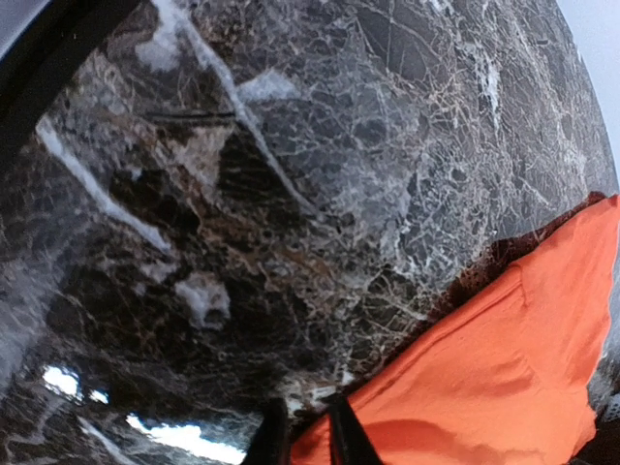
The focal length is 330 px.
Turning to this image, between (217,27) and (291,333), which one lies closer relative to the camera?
(217,27)

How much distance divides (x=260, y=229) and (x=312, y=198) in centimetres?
1.6

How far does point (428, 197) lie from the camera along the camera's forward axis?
0.103 meters

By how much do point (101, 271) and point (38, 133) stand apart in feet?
0.122

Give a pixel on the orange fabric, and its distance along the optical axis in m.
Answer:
[504,379], 0.140 m

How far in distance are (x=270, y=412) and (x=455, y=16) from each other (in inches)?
5.74

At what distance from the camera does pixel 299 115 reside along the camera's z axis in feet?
0.270

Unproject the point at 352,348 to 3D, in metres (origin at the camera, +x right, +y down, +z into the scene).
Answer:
(0.016, 0.037, 0.102)

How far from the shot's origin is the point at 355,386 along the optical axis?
106 millimetres

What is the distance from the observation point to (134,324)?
0.075 m

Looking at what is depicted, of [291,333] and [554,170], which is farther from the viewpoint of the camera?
[554,170]

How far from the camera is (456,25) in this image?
97mm

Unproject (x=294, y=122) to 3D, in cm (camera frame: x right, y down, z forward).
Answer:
(-0.2, -2.8, 8.2)

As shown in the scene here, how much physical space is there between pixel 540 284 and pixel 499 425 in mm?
90

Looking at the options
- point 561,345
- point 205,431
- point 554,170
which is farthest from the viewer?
point 561,345

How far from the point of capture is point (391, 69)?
90mm

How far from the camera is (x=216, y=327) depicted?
84 mm

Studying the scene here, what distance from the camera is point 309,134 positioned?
0.276 ft
